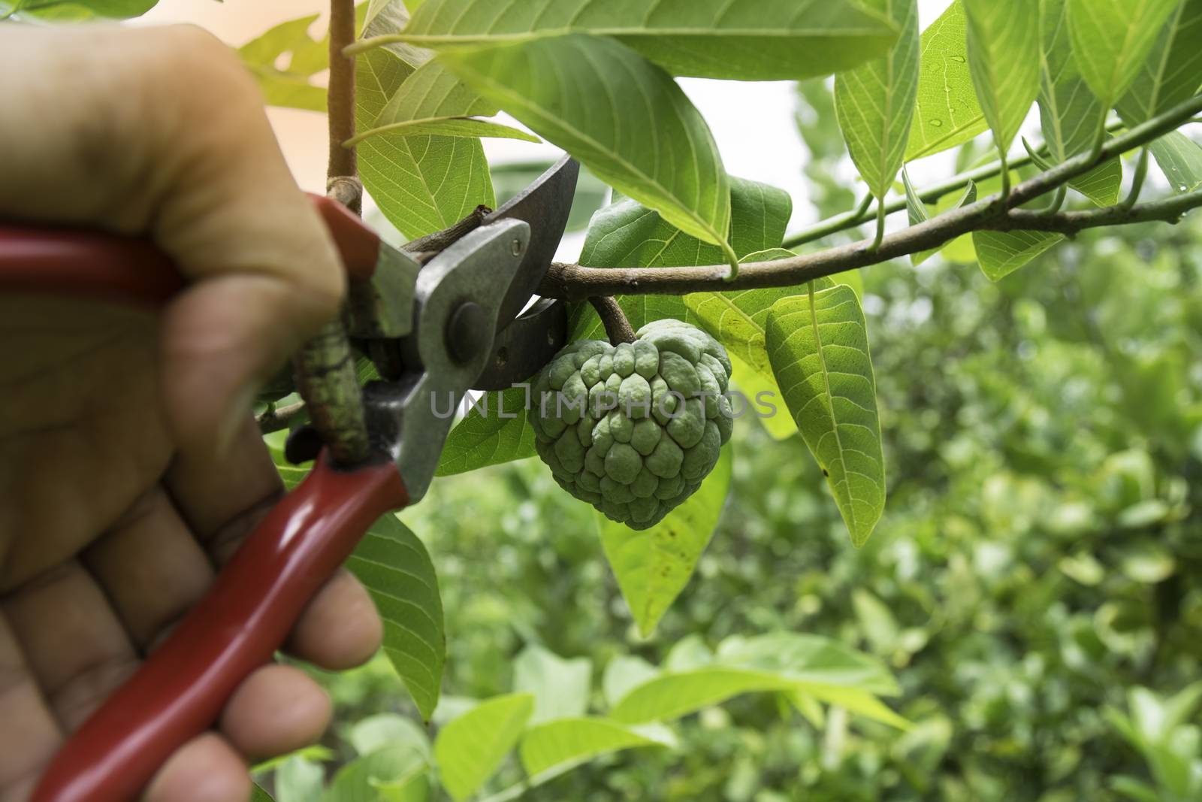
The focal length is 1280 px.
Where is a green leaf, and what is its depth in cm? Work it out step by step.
Pixel: (611, 122)
Opposite edges: (428, 5), (729, 200)
Apparent span = sqrt((729 - 428)^2 + (200 - 5)^2) = 359 px
Physical span: about 10.4 cm
Depth = focal length * physical span / apparent span = 1280 * 10.4 / 359 = 37.1 cm
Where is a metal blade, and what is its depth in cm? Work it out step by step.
Pixel: (542, 230)
Opposite edges: (523, 376), (564, 158)
Apparent span = sqrt((564 - 523)^2 + (376 - 158)^2) = 222 px
Physical span: about 7.7 cm
Depth = focal length * physical span / apparent span = 1280 * 7.7 / 222 = 44.4 cm
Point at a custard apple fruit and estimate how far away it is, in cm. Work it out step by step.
Pixel: (635, 419)
Opposite edges: (556, 476), (724, 354)
Apparent span = sqrt((724 - 556)^2 + (476 - 354)^2) = 208 px
Physical span: about 7.3 cm
Depth = focal length * physical span / apparent span = 1280 * 7.3 / 208 = 44.9 cm
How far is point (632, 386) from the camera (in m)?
0.440
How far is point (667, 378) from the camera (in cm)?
44.9
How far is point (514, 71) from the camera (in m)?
0.345
